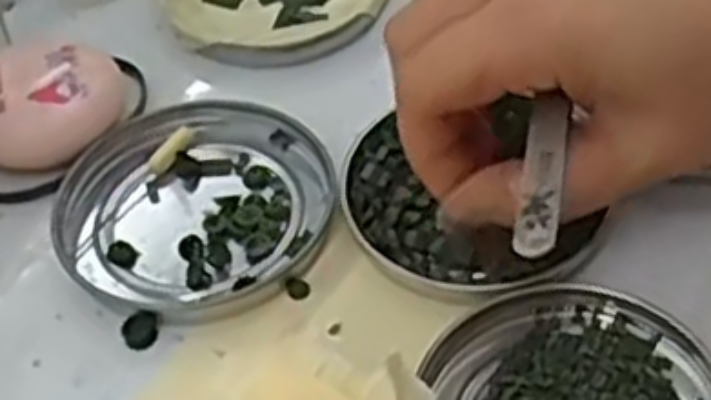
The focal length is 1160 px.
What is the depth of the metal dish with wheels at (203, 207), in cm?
34.1
